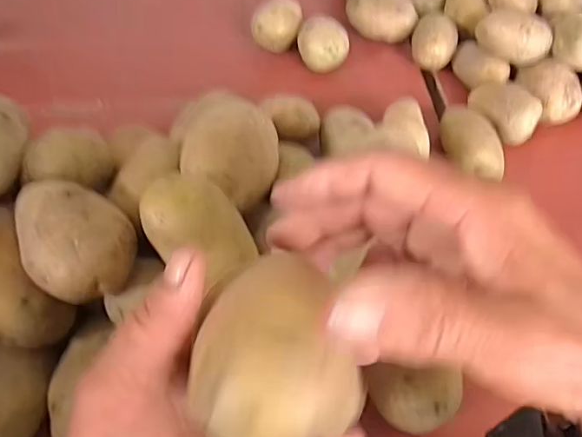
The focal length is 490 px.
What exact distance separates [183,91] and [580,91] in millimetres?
391

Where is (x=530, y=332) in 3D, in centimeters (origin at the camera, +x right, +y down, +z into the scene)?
(7.2, 3.4, 14.4)

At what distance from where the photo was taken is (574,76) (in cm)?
45.7

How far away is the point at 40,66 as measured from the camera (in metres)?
0.50

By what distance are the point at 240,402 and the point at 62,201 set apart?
18.6cm

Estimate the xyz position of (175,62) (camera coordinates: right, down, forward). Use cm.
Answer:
(-12.1, -16.6, 51.9)

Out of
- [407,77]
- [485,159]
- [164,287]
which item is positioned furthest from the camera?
[407,77]

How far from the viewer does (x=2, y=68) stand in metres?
0.50

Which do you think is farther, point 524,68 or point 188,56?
point 188,56

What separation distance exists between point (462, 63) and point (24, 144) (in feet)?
1.35

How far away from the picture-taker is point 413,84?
0.51 meters

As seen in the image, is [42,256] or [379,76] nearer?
[42,256]

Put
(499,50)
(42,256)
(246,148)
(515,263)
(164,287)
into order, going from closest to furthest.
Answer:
(515,263), (164,287), (42,256), (246,148), (499,50)

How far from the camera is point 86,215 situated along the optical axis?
28.6 cm

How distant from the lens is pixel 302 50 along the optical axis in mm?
501

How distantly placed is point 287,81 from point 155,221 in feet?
0.93

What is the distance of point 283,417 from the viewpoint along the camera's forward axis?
15.9 cm

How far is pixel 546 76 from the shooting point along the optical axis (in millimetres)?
451

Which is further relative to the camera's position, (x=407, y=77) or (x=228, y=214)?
(x=407, y=77)

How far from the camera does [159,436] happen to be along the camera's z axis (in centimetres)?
18.8

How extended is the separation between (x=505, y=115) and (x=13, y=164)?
1.315 ft

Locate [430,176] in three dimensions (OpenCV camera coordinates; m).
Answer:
(0.050, -0.015, 0.171)
